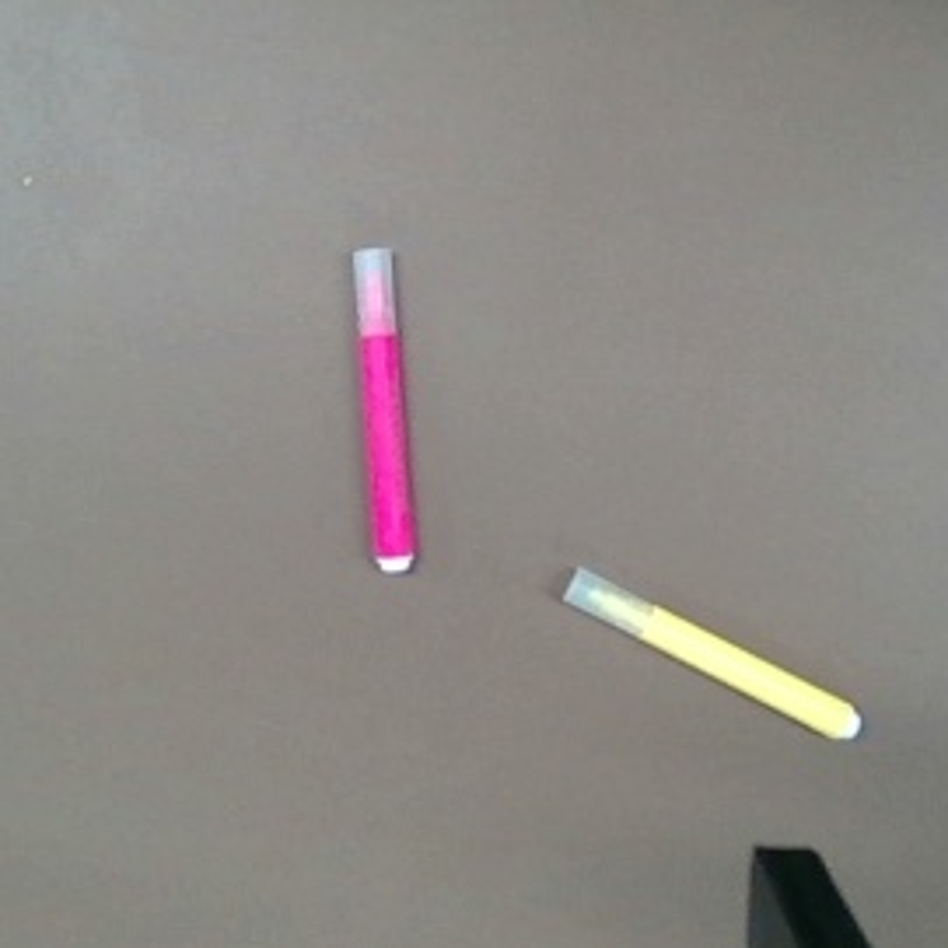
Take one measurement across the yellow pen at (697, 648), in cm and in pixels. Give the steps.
True size ≈ 13.3 cm
Opposite edges: (572, 585), (859, 730)
Apparent size = √((859 − 572)² + (730 − 585)²) = 322 px
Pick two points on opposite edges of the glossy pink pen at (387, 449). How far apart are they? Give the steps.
True size ≈ 13.2 cm
Opposite edges: (373, 249), (396, 570)
Apparent size = √((396 − 373)² + (570 − 249)²) = 322 px
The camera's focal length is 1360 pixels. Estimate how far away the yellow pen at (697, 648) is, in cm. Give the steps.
Distance from the camera = focal length × true size / apparent size = 1360 × 13.3 / 322 = 56.2 cm
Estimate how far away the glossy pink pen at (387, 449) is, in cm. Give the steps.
Distance from the camera = focal length × true size / apparent size = 1360 × 13.2 / 322 = 55.8 cm
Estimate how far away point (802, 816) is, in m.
0.56
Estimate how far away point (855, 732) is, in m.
0.56
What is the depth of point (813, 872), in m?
0.14
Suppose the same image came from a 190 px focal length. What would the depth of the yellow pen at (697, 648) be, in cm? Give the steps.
Distance from the camera = focal length × true size / apparent size = 190 × 13.3 / 322 = 7.8 cm
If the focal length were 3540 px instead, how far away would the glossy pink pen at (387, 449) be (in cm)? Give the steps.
Distance from the camera = focal length × true size / apparent size = 3540 × 13.2 / 322 = 145.1 cm
